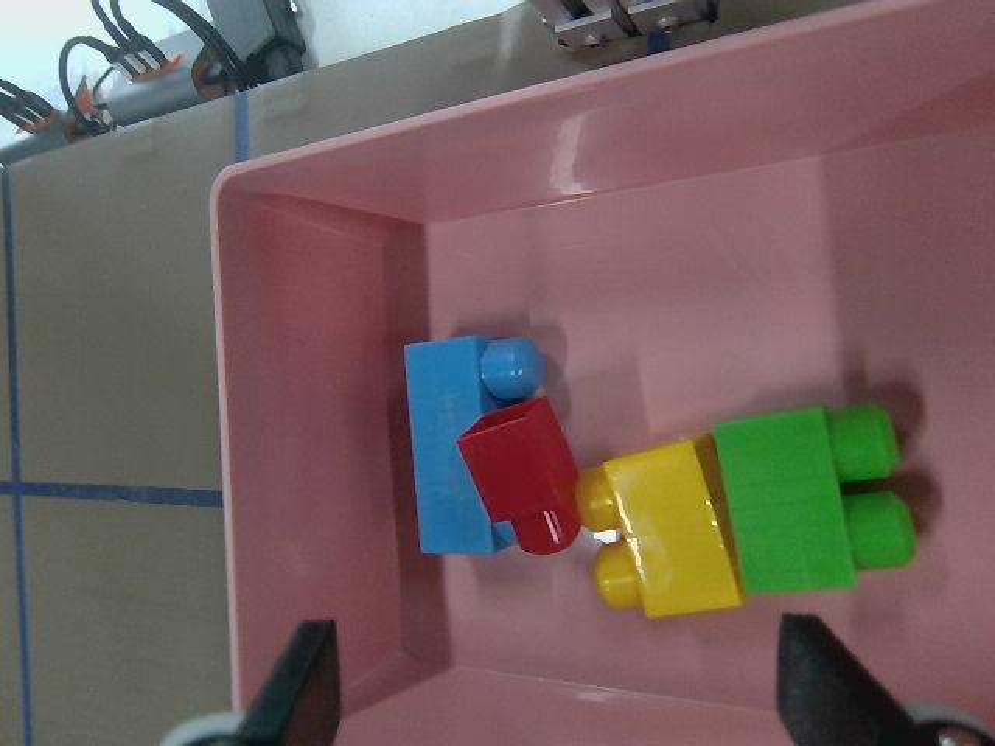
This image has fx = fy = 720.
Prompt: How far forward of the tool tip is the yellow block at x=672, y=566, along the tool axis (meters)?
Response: about 0.111 meters

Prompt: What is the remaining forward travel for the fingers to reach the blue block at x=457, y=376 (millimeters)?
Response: about 160 millimeters

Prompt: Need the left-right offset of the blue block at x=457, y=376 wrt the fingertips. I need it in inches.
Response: 1.2 inches to the left

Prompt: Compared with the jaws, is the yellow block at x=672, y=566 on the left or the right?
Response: right

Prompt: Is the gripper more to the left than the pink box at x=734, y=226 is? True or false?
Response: true

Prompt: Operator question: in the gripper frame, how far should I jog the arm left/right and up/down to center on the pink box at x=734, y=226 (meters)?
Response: 0.083 meters to the right / 0.102 meters up

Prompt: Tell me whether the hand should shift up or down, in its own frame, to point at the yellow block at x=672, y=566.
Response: down

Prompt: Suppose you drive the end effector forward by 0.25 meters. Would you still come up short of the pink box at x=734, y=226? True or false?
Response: false

